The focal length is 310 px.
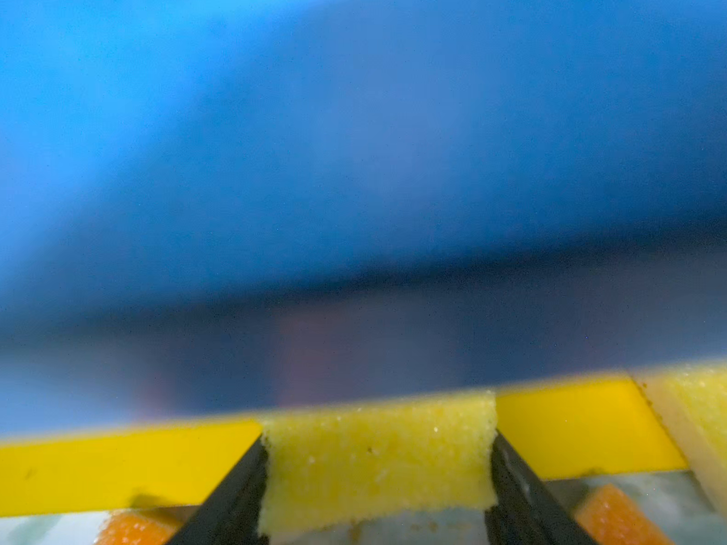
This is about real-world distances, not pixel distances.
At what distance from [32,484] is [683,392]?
0.27 metres

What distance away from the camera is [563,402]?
12.5 cm

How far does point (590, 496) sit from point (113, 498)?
19.2 centimetres

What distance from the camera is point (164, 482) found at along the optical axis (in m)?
0.14

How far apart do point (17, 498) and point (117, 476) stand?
0.05m

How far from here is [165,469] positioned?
0.14 meters

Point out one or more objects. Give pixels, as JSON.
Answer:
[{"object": "yellow sponge", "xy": [378, 473]}]

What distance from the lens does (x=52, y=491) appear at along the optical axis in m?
0.14

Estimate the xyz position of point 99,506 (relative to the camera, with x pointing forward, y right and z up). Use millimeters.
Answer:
(138, -116, -95)

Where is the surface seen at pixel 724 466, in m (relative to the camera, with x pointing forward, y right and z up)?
(0.098, 0.115, -0.058)

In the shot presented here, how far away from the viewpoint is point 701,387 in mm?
103

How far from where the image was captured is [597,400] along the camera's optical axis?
123 mm

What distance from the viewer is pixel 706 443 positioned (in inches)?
4.03

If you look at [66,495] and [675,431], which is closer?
[675,431]

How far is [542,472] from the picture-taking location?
73mm

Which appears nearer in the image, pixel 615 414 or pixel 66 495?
pixel 615 414
